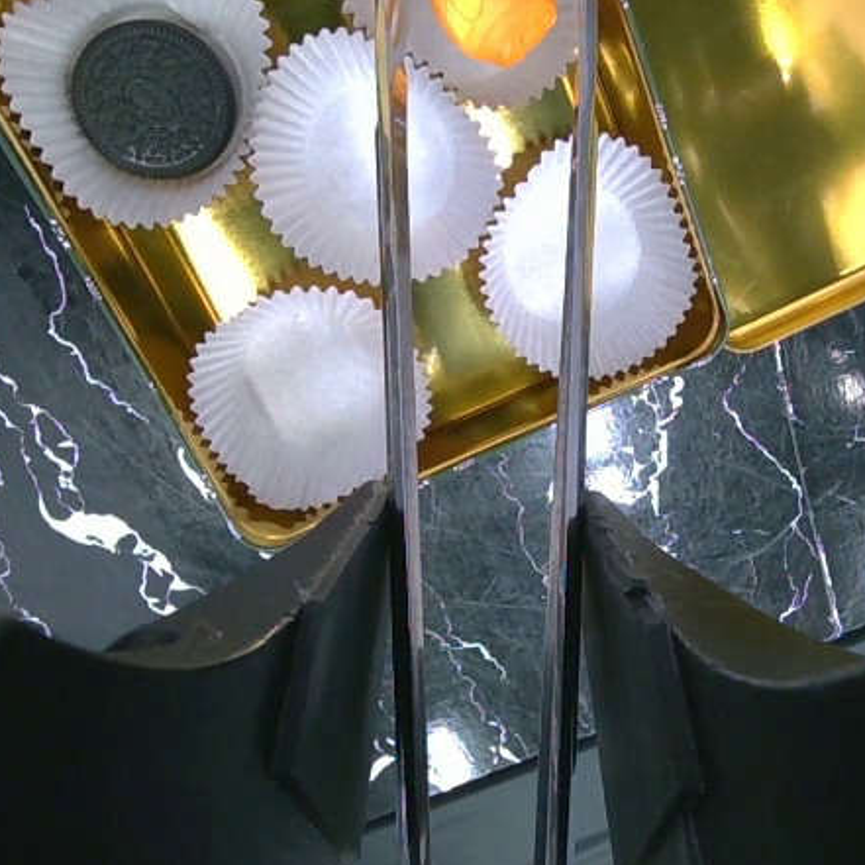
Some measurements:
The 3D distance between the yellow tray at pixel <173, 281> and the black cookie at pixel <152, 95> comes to 6 centimetres.
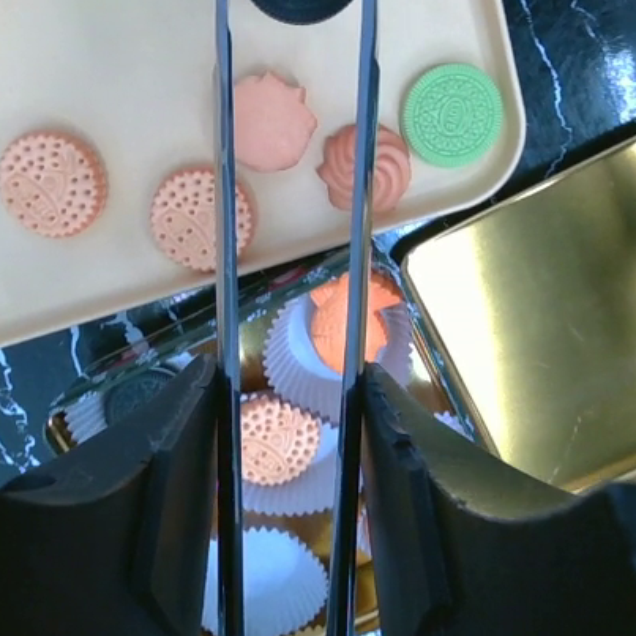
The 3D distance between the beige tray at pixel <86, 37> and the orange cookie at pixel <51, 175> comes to 6 centimetres.
